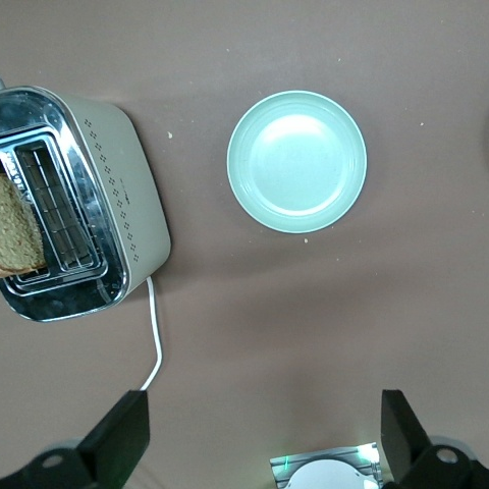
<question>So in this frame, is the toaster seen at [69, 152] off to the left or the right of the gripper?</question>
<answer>left</answer>
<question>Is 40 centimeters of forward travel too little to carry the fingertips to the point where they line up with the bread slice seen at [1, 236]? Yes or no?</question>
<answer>no</answer>
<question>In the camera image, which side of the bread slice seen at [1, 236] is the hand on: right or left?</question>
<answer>right</answer>
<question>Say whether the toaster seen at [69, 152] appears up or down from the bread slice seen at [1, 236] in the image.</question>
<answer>up</answer>
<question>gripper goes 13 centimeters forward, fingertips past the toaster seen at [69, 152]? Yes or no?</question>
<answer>no</answer>
